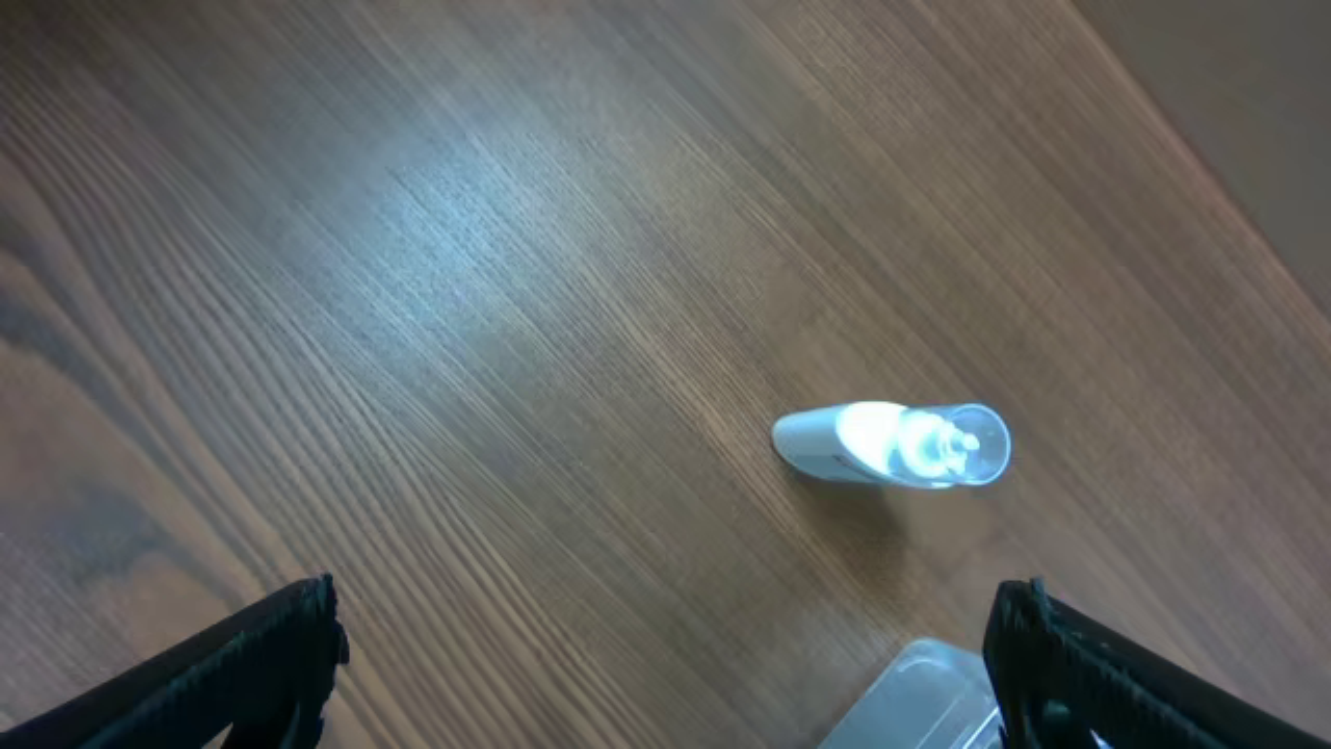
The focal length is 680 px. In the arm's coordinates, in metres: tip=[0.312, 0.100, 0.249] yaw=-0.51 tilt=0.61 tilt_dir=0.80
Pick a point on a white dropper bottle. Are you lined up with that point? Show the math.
White dropper bottle: pixel (870, 440)
Going straight down, the gripper lands at: (574, 505)
Error right in the picture ≈ 0.116 m
Error up in the picture ≈ 0.032 m
Picture right, in the arm's axes = (cos(yaw), sin(yaw)) = (cos(-0.51), sin(-0.51)) = (0.873, -0.488)
Picture up, in the arm's axes = (-sin(yaw), cos(yaw)) = (0.488, 0.873)
Move = error right × picture right + error up × picture up = 0.116 × (0.873, -0.488) + 0.032 × (0.488, 0.873) = (0.117, -0.029) m
Target = tip + move = (0.312, 0.100) + (0.117, -0.029) = (0.429, 0.071) m
Length of the move = √(0.117² + (-0.029)²) = 0.121 m
Lined up (within 0.02 m)? 0.121 ≥ 0.02, so no
